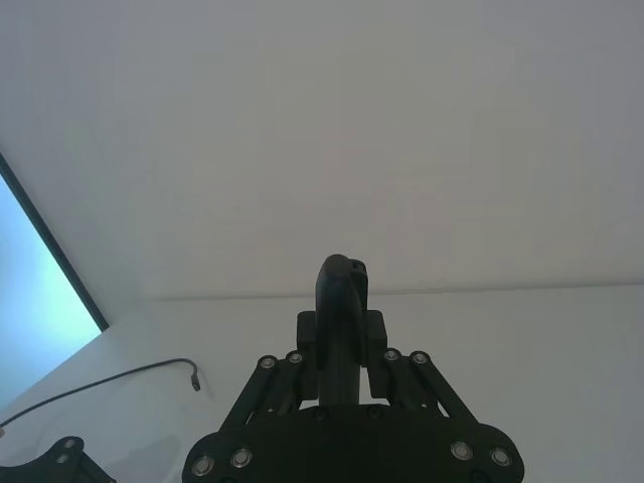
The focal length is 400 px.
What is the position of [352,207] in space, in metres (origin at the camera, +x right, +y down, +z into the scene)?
(0.045, -0.047, 0.546)

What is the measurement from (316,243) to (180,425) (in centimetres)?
29.9

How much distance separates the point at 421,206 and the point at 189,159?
0.34m

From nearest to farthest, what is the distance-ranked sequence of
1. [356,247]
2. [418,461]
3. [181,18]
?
[418,461]
[181,18]
[356,247]

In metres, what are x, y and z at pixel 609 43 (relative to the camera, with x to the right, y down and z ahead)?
(0.268, -0.183, 0.364)

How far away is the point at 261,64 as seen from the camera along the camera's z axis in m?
0.47

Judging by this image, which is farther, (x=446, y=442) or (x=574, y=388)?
(x=574, y=388)

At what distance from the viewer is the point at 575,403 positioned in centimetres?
35.8

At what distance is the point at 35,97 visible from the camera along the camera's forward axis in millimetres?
577

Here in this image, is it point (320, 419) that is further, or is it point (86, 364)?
point (86, 364)

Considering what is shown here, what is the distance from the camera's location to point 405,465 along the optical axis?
9.4 centimetres

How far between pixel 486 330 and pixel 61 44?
651 millimetres

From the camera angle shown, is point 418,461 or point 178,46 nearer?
point 418,461

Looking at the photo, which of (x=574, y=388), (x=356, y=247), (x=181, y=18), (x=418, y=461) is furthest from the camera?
(x=356, y=247)

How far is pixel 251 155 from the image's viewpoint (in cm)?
54.6

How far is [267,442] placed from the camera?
0.10 meters

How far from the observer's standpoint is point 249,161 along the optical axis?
0.55 metres

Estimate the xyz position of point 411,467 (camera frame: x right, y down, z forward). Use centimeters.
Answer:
(2.2, 5.4, 9.4)

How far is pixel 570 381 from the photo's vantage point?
37.6cm

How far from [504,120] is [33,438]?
27.22 inches

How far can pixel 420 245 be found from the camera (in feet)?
1.79

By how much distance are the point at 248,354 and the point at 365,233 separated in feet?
0.76

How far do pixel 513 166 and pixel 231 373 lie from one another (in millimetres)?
427
